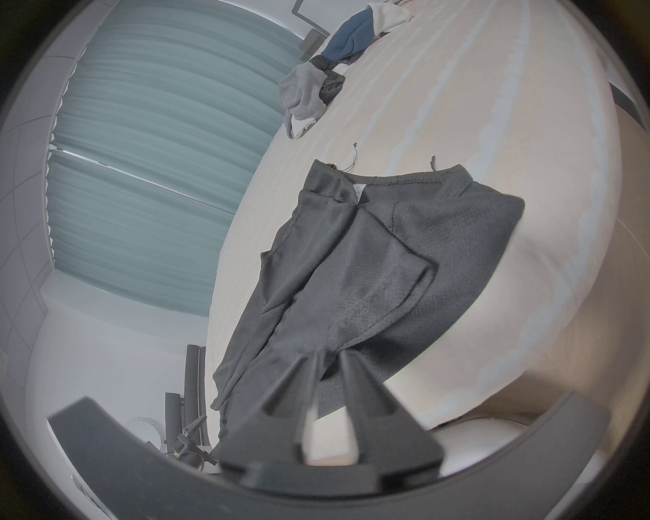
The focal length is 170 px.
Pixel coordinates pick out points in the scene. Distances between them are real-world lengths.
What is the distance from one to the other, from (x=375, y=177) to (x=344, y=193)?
33mm

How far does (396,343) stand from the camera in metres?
0.09

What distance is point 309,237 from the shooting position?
0.622 ft

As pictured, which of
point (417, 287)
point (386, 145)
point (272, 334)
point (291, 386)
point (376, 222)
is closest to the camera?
point (291, 386)

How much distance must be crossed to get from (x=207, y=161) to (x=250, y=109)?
55.7 cm

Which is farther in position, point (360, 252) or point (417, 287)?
point (360, 252)

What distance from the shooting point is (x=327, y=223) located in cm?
16.1

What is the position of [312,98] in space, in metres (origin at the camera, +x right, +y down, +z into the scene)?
(-0.028, -0.367, 0.308)

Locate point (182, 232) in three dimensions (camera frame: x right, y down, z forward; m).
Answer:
(-1.407, -0.281, 1.427)

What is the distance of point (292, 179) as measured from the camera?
1.116ft

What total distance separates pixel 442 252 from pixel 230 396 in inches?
16.68

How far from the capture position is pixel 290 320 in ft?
0.59

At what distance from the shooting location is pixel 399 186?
0.12 metres

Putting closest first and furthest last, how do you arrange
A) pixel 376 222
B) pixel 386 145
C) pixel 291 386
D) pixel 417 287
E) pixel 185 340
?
pixel 291 386, pixel 417 287, pixel 376 222, pixel 386 145, pixel 185 340

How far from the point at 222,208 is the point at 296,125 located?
4.641ft

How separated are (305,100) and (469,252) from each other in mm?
446

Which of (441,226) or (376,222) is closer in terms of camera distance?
(441,226)

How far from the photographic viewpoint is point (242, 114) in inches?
42.29

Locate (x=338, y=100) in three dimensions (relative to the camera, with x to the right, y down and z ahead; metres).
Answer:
(0.030, -0.347, 0.298)

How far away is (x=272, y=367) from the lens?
0.18 metres

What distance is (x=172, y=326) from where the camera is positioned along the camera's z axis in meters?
1.72

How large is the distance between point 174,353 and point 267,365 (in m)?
2.63
